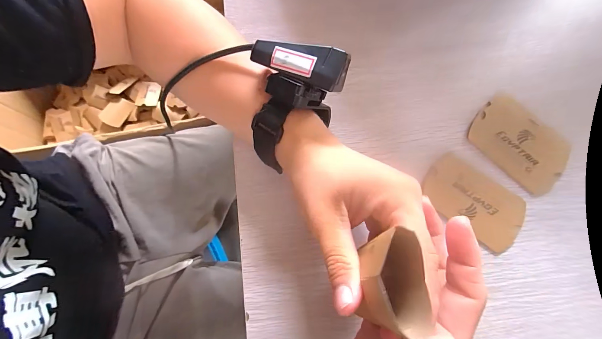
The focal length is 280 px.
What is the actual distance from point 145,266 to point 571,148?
0.573 m

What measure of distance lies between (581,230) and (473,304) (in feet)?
0.683

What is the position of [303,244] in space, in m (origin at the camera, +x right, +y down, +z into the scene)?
(0.002, 0.070, 0.265)

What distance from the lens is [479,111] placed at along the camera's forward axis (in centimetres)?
29.9

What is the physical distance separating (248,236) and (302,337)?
99mm

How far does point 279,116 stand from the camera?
8.59 inches

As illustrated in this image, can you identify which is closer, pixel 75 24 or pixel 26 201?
pixel 75 24

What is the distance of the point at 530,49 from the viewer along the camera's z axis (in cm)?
32.3

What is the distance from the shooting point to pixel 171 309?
41.9cm

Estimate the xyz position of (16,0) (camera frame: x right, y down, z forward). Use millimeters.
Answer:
(-202, -120, 202)

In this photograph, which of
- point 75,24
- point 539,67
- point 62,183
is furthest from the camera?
point 62,183

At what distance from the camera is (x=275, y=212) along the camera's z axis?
273 mm

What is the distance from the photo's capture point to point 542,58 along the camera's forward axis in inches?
12.57

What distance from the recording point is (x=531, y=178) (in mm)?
281

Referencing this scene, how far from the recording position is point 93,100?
2.527ft

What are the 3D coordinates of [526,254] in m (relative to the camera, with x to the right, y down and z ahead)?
(0.210, 0.079, 0.264)

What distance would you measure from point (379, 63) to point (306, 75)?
0.148 metres

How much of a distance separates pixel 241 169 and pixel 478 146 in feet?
0.791

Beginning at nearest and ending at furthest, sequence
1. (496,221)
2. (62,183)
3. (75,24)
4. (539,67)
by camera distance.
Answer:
(75,24)
(496,221)
(539,67)
(62,183)

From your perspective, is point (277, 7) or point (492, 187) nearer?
point (492, 187)

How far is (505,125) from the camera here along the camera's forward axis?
292 millimetres

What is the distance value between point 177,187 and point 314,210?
1.179ft

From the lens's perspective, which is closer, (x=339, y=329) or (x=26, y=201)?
(x=339, y=329)
